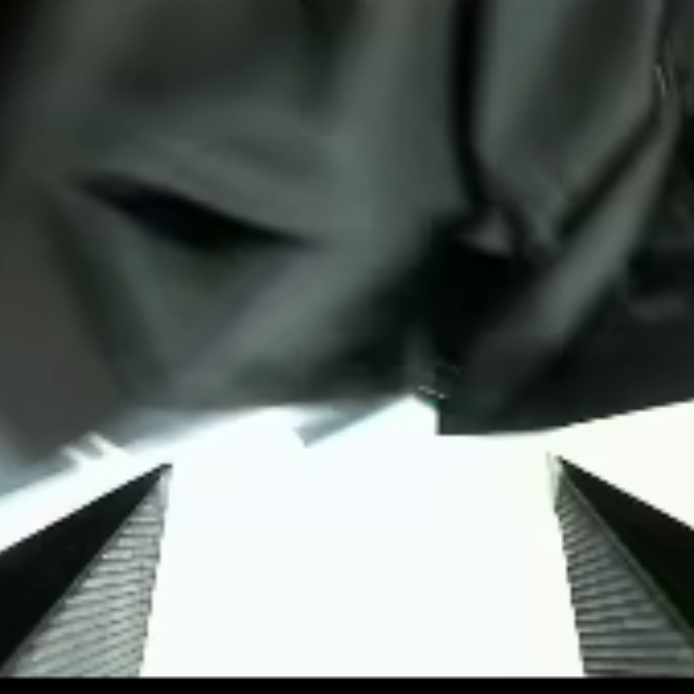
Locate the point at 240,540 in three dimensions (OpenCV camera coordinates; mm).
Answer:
(-34, 62, 318)

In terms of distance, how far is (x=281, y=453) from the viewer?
0.316 meters

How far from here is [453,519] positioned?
0.369 m

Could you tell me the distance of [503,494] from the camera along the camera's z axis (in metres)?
0.380

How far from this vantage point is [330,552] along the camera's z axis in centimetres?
34.1

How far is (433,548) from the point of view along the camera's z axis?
0.368m

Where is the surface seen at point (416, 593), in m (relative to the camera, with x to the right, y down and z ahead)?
(0.026, 0.092, 0.367)

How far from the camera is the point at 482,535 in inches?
14.94

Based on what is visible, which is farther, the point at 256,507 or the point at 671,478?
the point at 671,478

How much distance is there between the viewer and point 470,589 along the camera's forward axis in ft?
1.248

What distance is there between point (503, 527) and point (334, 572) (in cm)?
7.6

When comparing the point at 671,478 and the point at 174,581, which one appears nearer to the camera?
the point at 174,581

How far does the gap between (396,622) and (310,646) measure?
0.121 ft

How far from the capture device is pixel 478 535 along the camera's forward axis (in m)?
0.379

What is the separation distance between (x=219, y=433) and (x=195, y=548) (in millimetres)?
39

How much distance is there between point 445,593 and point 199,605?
0.104 m

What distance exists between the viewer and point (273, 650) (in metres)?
0.335

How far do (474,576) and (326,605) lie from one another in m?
0.066

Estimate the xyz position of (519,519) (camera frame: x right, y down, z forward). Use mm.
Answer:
(68, 68, 388)

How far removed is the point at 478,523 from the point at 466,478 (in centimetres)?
2.2
